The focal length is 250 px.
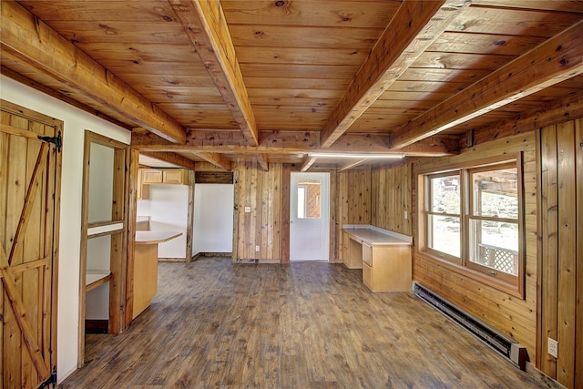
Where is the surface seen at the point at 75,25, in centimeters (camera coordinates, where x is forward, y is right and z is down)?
(112, -97, -76)

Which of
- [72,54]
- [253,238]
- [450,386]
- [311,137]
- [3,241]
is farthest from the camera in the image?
[253,238]

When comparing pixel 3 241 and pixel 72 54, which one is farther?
pixel 3 241

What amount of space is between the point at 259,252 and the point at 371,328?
320 cm

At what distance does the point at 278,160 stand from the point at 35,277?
3.96 metres

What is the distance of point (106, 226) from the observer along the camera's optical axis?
8.18 feet

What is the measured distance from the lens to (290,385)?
195cm

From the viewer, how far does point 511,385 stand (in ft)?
6.49

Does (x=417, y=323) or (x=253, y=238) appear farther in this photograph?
(x=253, y=238)

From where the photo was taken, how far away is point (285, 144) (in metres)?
2.74

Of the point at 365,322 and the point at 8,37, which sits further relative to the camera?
the point at 365,322

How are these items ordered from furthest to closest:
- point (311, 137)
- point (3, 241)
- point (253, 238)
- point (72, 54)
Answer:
point (253, 238)
point (311, 137)
point (3, 241)
point (72, 54)

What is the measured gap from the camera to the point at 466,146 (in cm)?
286

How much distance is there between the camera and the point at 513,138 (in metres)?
2.35

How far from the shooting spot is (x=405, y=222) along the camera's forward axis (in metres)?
4.16

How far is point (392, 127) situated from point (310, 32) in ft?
5.97

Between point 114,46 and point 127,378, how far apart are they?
2.40m

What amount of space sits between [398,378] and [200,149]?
288cm

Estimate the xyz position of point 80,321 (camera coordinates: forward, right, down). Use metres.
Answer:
(2.16, -1.83, 1.10)

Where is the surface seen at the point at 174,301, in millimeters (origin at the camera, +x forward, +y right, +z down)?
(3510, -1652, 1504)

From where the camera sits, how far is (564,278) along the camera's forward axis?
6.29 feet

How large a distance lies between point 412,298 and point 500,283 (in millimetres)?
1417

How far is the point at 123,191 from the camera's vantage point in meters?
2.71
